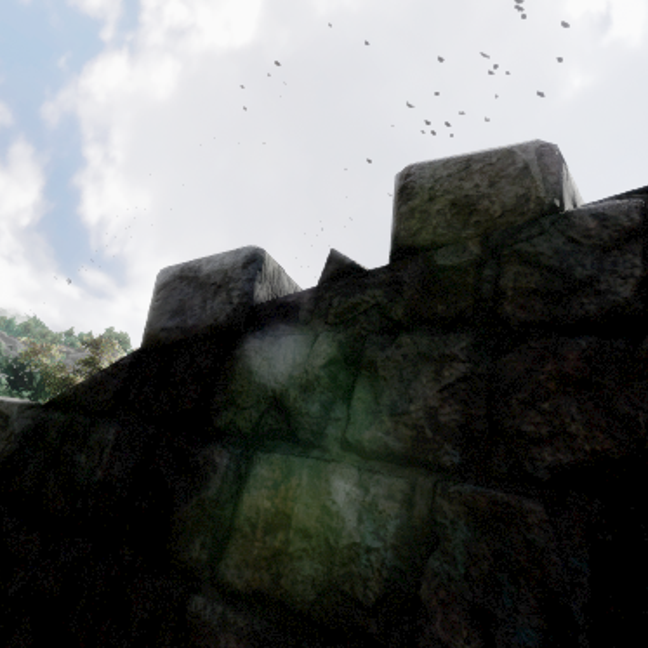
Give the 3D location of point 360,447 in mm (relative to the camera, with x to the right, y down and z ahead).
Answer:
(109, 382, 1881)

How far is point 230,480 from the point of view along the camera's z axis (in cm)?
207

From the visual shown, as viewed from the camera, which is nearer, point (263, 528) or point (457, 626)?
point (457, 626)

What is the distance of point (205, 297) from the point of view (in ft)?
8.53

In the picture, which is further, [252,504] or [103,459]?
[103,459]

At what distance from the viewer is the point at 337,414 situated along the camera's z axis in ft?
6.51

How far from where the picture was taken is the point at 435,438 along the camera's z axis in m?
1.77

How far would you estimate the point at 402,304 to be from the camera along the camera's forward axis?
6.80ft

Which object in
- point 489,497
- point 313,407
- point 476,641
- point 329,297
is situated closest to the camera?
point 476,641

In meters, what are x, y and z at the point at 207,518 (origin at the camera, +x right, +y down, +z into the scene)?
(-0.41, 0.67, 2.04)

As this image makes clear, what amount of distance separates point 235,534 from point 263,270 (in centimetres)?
112

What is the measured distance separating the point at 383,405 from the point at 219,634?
2.77ft

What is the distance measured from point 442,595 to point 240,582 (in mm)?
641

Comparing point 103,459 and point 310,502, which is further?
point 103,459

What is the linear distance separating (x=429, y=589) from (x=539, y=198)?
1.28 meters

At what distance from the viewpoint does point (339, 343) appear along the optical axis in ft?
6.99

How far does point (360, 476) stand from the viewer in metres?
1.83

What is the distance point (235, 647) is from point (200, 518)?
0.42 meters

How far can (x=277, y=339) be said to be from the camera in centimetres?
230

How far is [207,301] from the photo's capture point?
258 centimetres

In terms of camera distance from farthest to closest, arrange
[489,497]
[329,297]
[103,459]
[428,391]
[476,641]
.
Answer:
[103,459]
[329,297]
[428,391]
[489,497]
[476,641]

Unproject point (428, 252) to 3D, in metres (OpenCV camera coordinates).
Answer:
(0.39, -0.28, 2.13)

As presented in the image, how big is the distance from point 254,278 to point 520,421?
131 centimetres
